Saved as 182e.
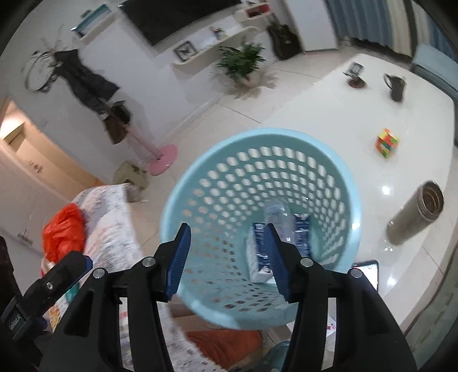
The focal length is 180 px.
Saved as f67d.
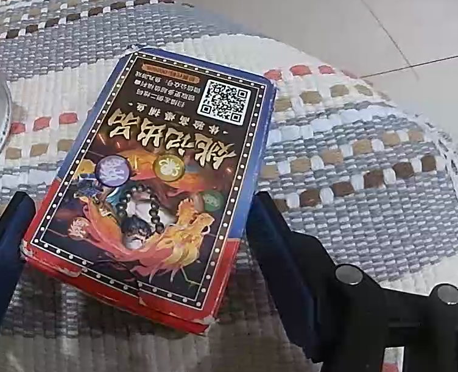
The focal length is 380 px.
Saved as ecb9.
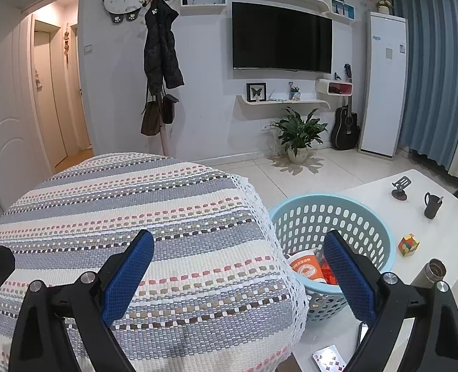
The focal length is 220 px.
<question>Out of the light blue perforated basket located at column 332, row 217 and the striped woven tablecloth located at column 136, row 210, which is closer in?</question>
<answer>Should be the striped woven tablecloth.</answer>
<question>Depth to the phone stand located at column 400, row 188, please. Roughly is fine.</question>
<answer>The phone stand located at column 400, row 188 sits about 81 centimetres away.</answer>
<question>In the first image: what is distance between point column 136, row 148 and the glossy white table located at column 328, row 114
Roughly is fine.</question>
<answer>approx 177 centimetres</answer>
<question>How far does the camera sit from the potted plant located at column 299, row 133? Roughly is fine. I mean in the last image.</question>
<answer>Estimated at 182 centimetres.</answer>
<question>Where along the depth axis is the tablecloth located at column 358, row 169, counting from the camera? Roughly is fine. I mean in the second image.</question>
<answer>Roughly 14 centimetres from the viewpoint.</answer>
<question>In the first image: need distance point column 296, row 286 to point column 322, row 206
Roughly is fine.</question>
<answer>25 centimetres or so.</answer>
